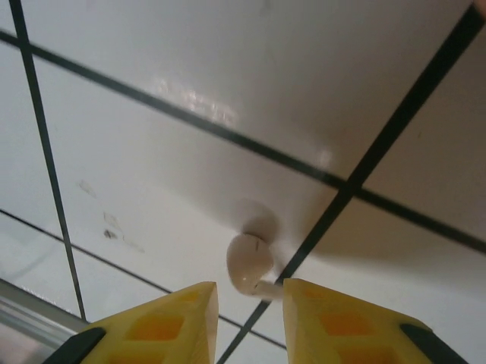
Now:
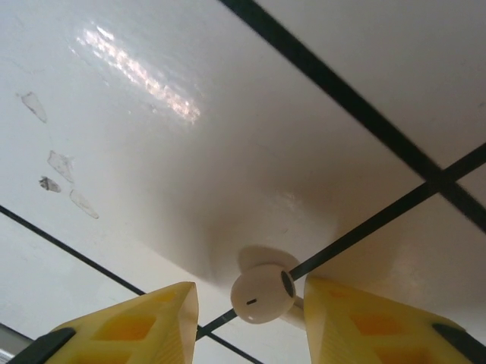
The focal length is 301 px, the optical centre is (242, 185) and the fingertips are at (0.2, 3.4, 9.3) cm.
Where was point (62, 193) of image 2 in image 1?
[119, 239]
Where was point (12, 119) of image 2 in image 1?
[78, 198]
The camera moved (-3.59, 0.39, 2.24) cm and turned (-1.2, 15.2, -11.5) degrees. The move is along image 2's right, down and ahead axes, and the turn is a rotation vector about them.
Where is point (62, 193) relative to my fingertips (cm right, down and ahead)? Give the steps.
Match in image 1: (119, 239)
Lens distortion: small
Without the rotation = (119, 239) rotated by (1.2, -15.2, 11.5) degrees = (3, 202)
Disparity in x = 3 - 62 = -59 px
Pixels from centre = 3 - 242 = -239 px
Depth = (focal length × move right - pixels from centre × move ahead) / disparity = (301 × (-3.59) - (-239) × 2.24) / (-59) = (-1080.59 - (-535.36)) / (-59) = -545.23 / (-59) = 9.2 cm
Right of the camera = (x - centre x) × depth / focal length = (62 - 242) × 9.2 / 301 = -5.5 cm
Down from the camera = (y - centre y) × depth / focal length = (193 - 185) × 9.2 / 301 = 0.2 cm
Offset = (right, down, depth) - fingertips = (-5.5, 0.2, 9.2) - (0.2, 3.4, 9.3) = (-5.7, -3.2, -0.1) cm
Between the fingers? no
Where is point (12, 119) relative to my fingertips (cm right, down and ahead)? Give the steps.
Match in image 1: (78, 198)
Lens distortion: small
Without the rotation = (78, 198) rotated by (1.2, -15.2, 11.5) degrees = (-44, 145)
Disparity in x = -44 - 12 = -56 px
Pixels from centre = -44 - 242 = -286 px
Depth = (focal length × move right - pixels from centre × move ahead) / disparity = (301 × (-3.59) - (-286) × 2.24) / (-56) = (-1080.59 - (-640.64)) / (-56) = -439.95 / (-56) = 7.9 cm
Right of the camera = (x - centre x) × depth / focal length = (12 - 242) × 7.9 / 301 = -6.0 cm
Down from the camera = (y - centre y) × depth / focal length = (119 - 185) × 7.9 / 301 = -1.7 cm
Offset = (right, down, depth) - fingertips = (-6.0, -1.7, 7.9) - (0.2, 3.4, 9.3) = (-6.2, -5.1, -1.4) cm
Between the fingers? no
